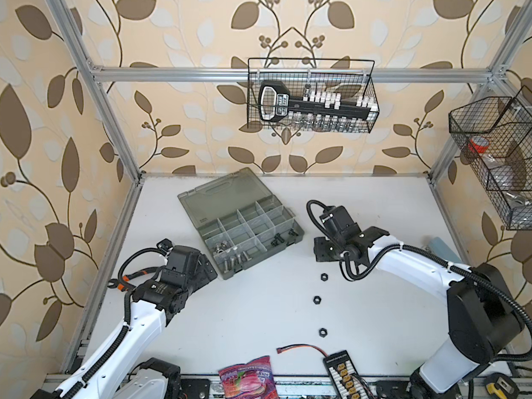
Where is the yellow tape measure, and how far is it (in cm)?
(495, 384), 74.6 cm
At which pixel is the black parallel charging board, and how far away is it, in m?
(344, 377), 0.765 m
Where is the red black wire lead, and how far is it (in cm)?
(279, 350), 82.2 cm
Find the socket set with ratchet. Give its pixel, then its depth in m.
(312, 109), 0.852 m
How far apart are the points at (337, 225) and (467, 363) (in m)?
0.338
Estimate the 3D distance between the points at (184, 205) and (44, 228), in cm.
42.9
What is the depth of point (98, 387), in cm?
43.0
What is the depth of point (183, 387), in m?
0.762
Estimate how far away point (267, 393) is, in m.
0.736
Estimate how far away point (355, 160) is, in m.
1.206
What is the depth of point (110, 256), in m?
1.063
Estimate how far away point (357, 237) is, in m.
0.665
